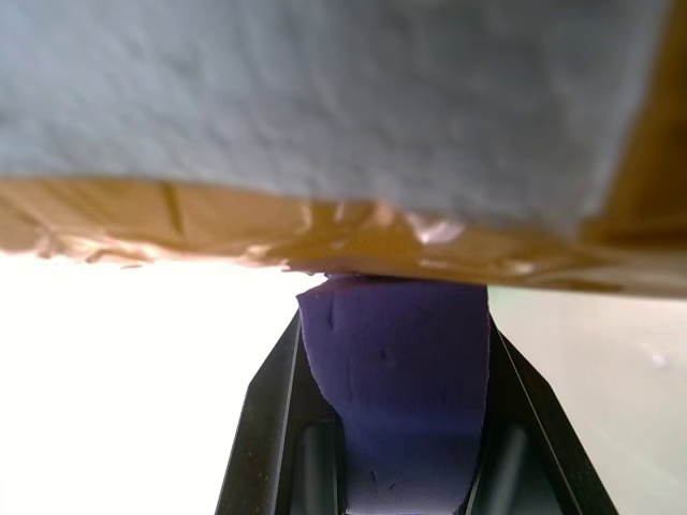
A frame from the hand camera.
What's the z-distance of point x=556, y=26 from the camera (cm)? Roughly is fine. Number only.

4

depth from camera for point x=326, y=368
I need it in cm. Roughly is fine. Number only.

6

Point x=329, y=453 from point x=546, y=393, distance (cm)? Roughly is fine. Number only.

3

Range to point x=437, y=131 (cm)? Roughly is fine. Number only.

5

